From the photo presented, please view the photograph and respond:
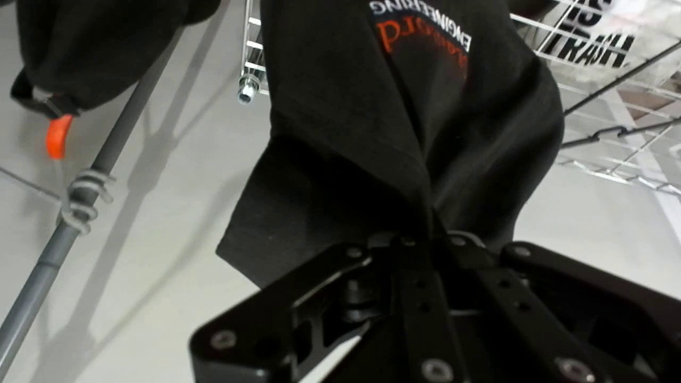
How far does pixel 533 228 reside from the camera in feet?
2.789

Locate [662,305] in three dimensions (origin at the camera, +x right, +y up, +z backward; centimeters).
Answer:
(8.0, -2.8, -9.8)

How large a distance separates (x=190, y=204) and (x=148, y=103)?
327mm

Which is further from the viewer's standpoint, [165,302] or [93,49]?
[165,302]

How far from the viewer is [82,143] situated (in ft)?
2.748

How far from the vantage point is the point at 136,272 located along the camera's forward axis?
68.0cm

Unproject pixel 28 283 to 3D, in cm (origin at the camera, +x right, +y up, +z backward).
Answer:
(-40.6, -11.8, -50.6)

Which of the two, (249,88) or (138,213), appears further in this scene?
(138,213)

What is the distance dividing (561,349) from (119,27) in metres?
0.416

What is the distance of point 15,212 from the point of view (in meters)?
0.725

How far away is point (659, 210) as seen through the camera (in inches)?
36.53

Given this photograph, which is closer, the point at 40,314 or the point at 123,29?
the point at 123,29

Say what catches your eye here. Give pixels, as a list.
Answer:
- black cap (340, 107)

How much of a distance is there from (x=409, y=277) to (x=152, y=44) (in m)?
0.399

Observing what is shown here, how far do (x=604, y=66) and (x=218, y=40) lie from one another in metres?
0.942

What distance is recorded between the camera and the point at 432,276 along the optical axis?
10.3 centimetres

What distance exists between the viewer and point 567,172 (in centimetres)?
96.6

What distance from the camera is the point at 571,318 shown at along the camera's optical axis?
0.358ft
